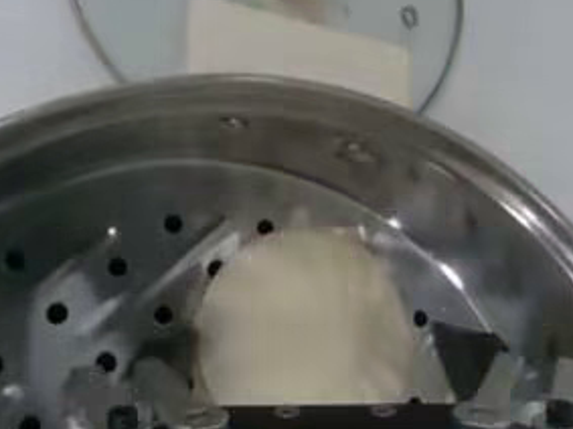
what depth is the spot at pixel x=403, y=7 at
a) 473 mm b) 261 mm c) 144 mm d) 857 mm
a

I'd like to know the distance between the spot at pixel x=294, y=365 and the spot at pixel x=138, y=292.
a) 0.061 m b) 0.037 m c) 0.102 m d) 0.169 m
a

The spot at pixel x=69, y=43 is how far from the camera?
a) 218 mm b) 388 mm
b

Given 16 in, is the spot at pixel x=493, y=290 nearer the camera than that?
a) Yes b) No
a

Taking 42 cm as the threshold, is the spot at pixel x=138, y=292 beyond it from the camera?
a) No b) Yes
a

